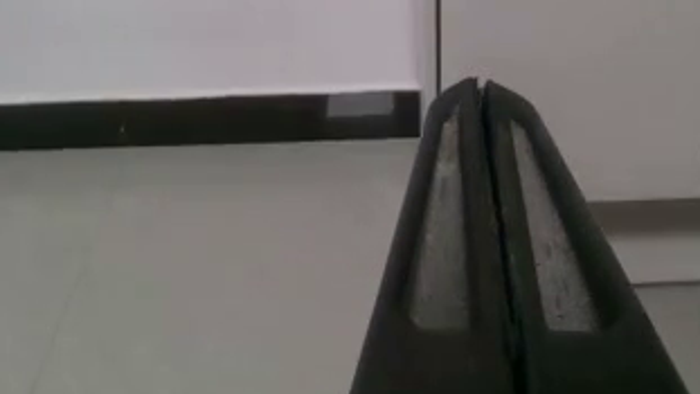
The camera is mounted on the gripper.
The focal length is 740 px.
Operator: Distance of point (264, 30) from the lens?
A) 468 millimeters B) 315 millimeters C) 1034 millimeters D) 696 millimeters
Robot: D
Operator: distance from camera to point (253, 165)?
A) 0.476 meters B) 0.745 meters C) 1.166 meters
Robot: B
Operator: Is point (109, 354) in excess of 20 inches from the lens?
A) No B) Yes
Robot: B
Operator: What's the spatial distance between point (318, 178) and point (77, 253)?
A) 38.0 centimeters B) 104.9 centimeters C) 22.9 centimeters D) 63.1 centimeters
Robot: C
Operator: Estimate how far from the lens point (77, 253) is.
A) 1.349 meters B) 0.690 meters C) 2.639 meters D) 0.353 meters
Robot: B
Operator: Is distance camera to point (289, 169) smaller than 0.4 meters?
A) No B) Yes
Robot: A
